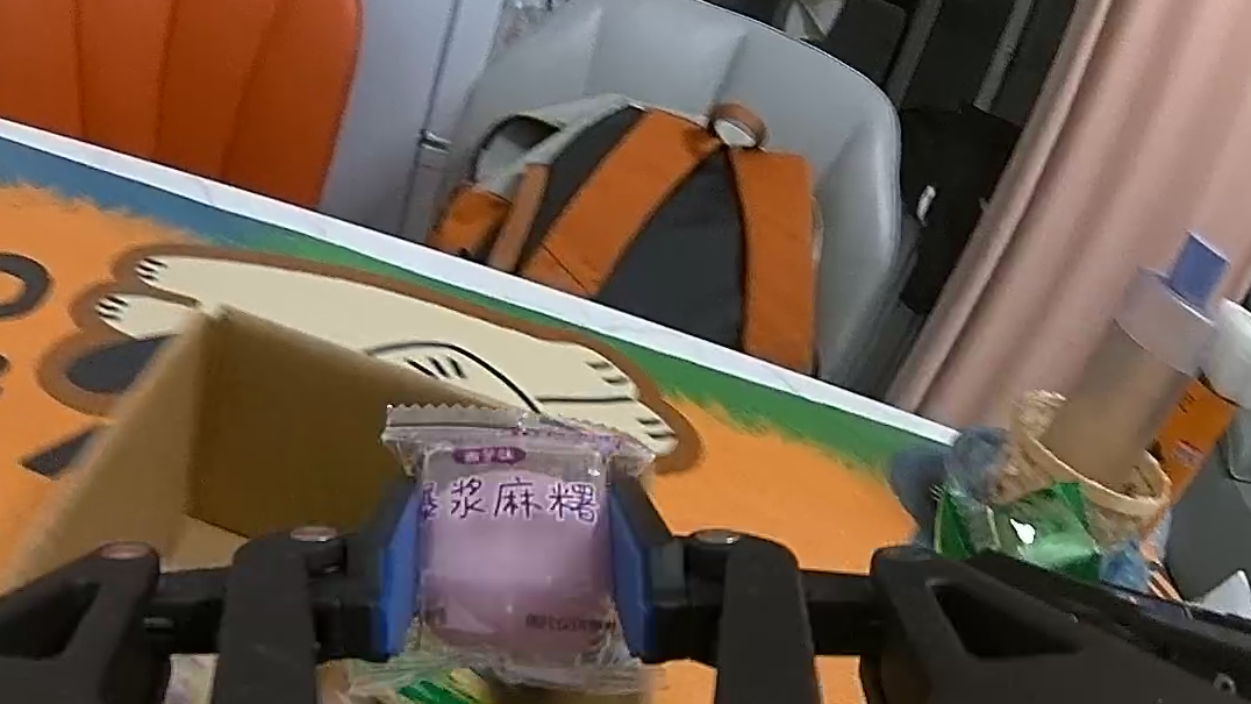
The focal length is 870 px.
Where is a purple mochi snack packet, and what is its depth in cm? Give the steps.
Location: (514, 538)
Edges: (500, 679), (512, 417)
Size in the image = sqrt((512 - 500)**2 + (679 - 417)**2) = 262 px
Actual size ~ 4.4 cm
Distance = focal length * actual size / size in the image = 870 * 4.4 / 262 = 14.6 cm
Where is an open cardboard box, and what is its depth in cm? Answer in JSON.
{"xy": [248, 413], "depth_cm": 28.6}
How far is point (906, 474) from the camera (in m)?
0.500
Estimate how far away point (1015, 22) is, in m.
2.221
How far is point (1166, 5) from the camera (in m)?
1.271
